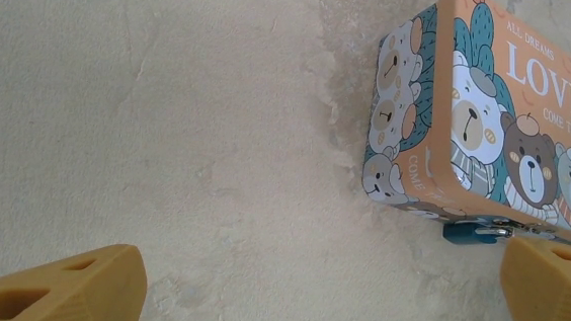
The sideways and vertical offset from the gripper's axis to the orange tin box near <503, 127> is 10.2 cm right and 3.0 cm down.
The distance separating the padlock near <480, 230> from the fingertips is 19.3 cm.
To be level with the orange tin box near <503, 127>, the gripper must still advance 12.3 cm.
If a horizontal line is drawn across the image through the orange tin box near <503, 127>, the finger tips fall below it.
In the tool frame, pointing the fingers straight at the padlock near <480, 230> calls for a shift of 10.4 cm right and 10.5 cm down.
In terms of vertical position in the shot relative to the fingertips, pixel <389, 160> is further up.
